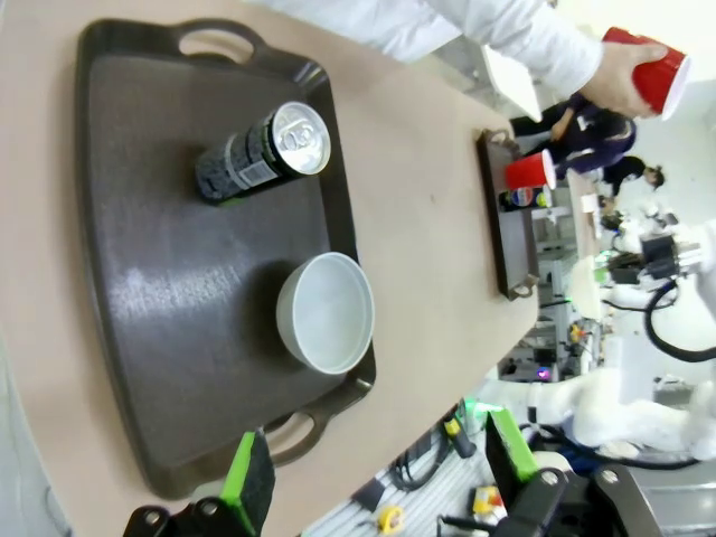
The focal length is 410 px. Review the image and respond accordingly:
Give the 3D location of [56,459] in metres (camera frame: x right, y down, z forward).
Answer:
(-0.217, 0.135, 0.223)

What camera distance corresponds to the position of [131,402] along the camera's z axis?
0.282m

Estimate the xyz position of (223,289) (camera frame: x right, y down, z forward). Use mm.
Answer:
(-116, 11, 360)

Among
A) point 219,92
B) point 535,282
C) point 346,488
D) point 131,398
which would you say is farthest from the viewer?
point 535,282

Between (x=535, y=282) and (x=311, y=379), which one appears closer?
(x=311, y=379)

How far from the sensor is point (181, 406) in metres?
0.319

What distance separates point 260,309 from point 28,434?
24.5 cm

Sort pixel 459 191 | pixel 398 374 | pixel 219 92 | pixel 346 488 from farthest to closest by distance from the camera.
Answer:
pixel 459 191, pixel 398 374, pixel 346 488, pixel 219 92

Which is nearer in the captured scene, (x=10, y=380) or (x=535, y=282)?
(x=10, y=380)

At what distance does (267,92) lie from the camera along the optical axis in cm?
40.6

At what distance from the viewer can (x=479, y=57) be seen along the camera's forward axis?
1.025m

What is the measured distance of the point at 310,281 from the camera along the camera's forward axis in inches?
16.13

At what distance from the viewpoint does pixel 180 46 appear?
321mm

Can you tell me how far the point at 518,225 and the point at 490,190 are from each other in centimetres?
16.3

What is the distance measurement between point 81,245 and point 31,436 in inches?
5.81

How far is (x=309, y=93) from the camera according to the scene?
441 millimetres

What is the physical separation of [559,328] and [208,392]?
9.549 feet

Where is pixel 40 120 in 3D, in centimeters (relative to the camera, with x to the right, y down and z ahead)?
(-22.8, -11.6, 22.1)

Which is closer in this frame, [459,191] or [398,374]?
[398,374]

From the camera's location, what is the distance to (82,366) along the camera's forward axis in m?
0.252

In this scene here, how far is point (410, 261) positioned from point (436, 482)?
66.1 centimetres

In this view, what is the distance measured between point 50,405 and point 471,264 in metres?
0.731

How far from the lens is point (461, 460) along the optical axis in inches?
41.54
